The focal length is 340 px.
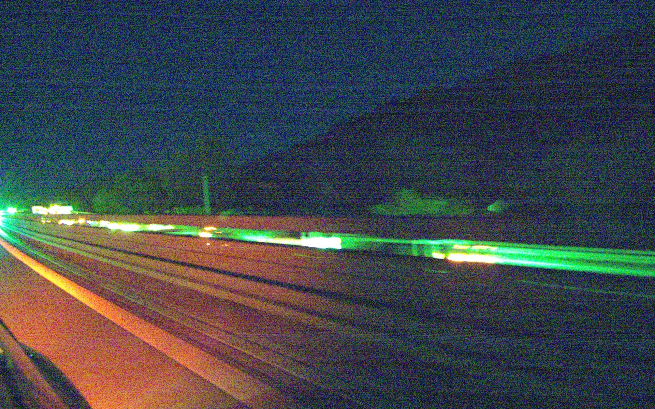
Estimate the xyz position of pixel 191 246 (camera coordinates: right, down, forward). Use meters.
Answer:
(-6.10, 1.95, 15.90)

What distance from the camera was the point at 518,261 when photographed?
2.17 m

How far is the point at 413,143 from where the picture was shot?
141 ft

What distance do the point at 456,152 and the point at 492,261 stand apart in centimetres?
4123

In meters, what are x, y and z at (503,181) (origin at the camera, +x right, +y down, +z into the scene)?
(36.64, -4.39, 68.80)

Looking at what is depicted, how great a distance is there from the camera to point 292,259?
21.0 meters

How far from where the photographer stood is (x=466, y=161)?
4011 cm

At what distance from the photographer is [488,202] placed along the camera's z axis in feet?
232

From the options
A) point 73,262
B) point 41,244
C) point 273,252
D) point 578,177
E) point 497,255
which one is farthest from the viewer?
point 578,177

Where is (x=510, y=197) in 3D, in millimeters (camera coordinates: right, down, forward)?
(39454, -1137, 71466)

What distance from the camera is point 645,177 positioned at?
3765cm

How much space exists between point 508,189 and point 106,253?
71973mm

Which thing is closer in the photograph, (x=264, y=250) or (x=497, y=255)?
(x=497, y=255)

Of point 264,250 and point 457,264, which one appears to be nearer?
point 457,264

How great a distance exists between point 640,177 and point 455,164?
63.3 feet

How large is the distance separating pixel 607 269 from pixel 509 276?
0.48 metres

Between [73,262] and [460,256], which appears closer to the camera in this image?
[460,256]

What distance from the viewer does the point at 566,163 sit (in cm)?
3880

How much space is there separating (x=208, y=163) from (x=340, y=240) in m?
80.0

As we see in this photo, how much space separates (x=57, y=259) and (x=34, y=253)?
136 inches

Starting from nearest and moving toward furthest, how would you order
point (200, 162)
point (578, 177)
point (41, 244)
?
point (41, 244) → point (578, 177) → point (200, 162)

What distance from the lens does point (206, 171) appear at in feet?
250

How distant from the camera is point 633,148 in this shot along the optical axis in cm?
3469
